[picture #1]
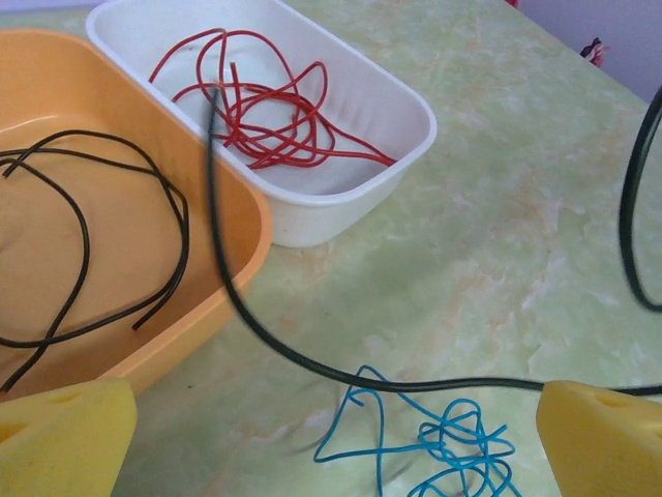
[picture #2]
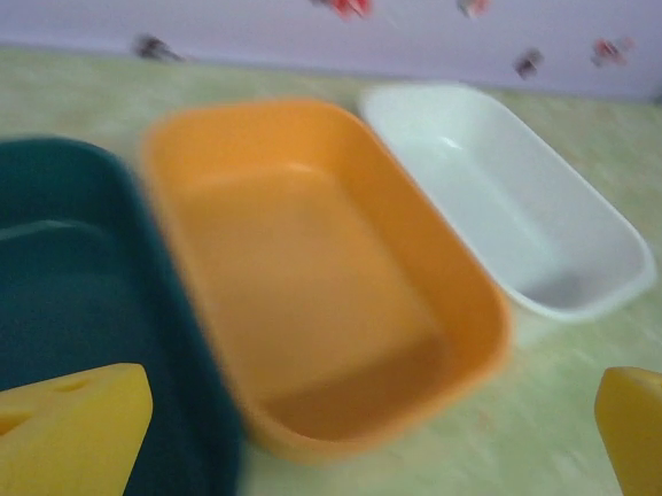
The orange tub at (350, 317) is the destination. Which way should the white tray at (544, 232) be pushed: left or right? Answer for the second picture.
Left.

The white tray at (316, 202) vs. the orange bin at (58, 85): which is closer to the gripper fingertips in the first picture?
The white tray.

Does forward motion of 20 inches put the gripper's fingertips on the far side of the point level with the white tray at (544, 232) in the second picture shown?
Yes.

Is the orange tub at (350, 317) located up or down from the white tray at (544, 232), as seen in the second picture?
Down.

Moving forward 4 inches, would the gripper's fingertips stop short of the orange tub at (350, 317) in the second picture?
Yes.

